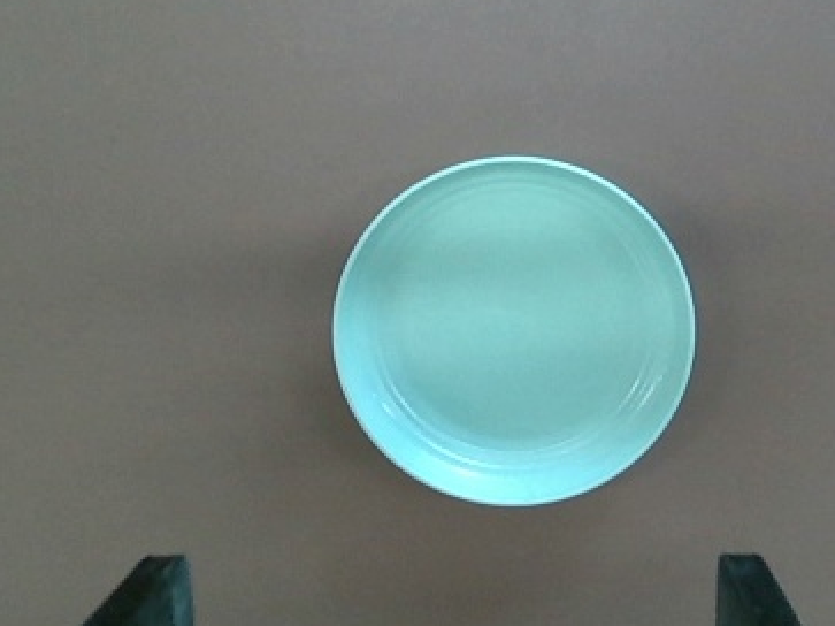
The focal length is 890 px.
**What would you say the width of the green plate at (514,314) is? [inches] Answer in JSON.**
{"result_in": 7.7}

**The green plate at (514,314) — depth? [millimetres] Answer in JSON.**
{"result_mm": 509}

